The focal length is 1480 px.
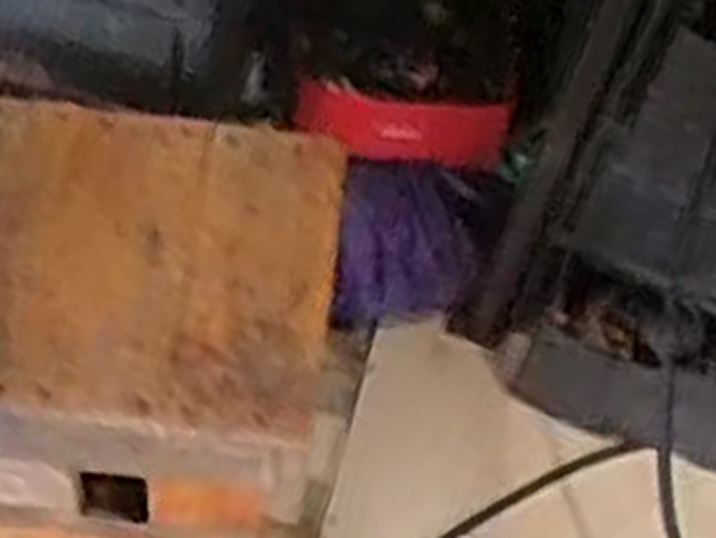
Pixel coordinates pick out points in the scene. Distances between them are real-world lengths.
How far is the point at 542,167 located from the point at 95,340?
52.1cm

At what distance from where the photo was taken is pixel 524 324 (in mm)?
1482

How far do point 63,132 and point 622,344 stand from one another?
54.7 centimetres

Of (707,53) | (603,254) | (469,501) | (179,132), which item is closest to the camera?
(707,53)

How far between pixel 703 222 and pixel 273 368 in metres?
0.37

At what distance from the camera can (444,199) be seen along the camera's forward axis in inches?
55.00

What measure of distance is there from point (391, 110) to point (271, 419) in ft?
1.40

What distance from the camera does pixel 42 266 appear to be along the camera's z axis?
103.5cm

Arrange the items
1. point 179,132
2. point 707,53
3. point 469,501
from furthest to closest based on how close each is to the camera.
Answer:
point 469,501, point 179,132, point 707,53

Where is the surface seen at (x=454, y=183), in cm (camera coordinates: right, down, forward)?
(8.9, -8.0, 138.8)

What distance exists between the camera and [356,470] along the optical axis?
1.43m

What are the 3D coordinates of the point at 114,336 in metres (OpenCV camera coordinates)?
(-0.171, 0.048, 1.032)

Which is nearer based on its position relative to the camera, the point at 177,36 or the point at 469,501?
the point at 177,36

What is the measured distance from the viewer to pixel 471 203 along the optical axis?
1401 millimetres

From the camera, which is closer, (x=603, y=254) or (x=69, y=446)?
(x=69, y=446)

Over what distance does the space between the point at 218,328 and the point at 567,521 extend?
0.49 m

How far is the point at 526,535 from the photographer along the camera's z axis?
1384 millimetres

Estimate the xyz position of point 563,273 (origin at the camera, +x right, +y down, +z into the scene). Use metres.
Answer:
(0.199, 0.004, 1.451)

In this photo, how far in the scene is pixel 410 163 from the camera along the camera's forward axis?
1.37 m

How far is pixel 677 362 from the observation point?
1.28 metres

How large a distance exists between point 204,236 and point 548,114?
413mm

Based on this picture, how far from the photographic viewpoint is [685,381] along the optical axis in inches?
51.64
